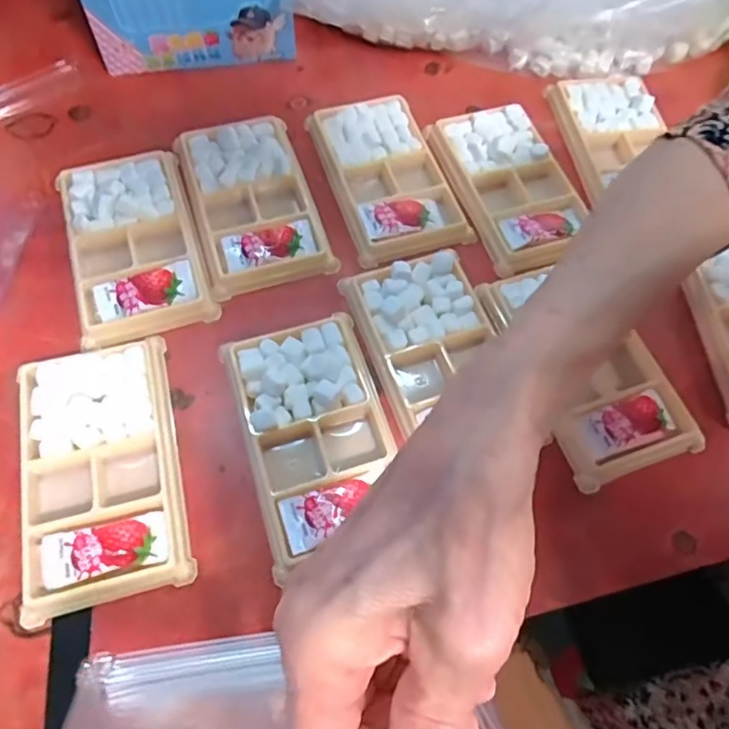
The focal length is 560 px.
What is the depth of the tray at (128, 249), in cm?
35.5
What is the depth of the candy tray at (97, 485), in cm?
29.2
